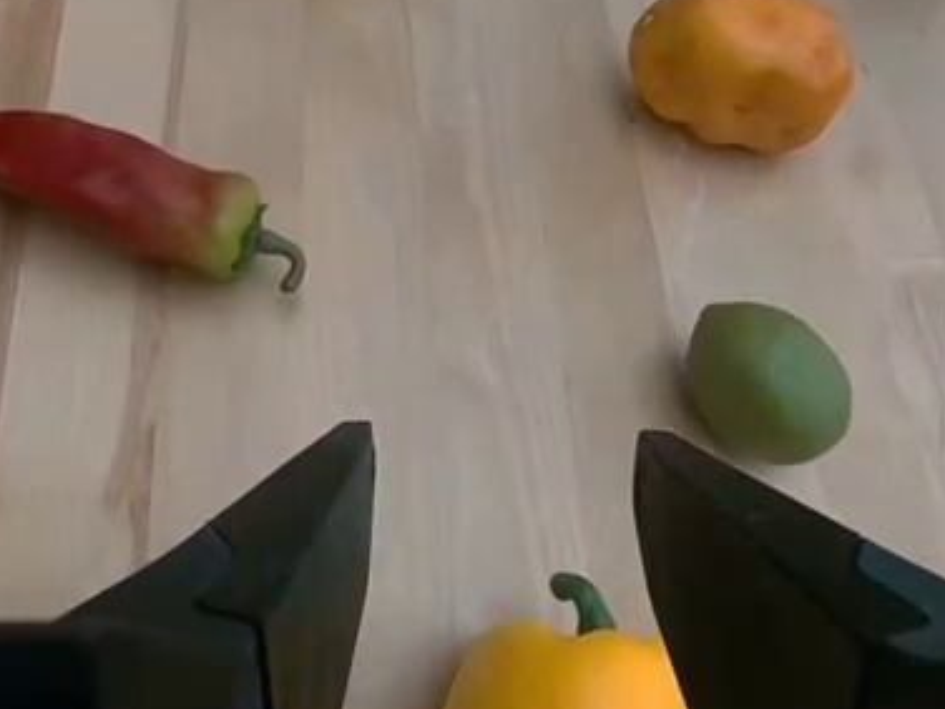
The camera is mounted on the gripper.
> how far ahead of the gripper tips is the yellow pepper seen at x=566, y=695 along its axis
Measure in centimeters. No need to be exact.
5 centimeters.
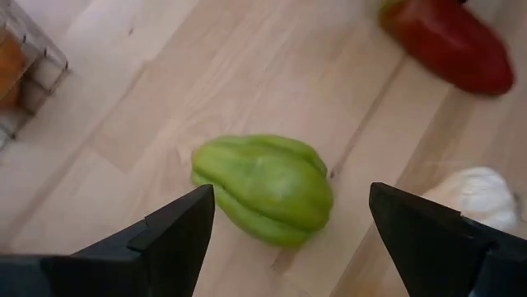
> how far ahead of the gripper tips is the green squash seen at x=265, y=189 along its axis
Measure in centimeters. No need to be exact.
5 centimeters.
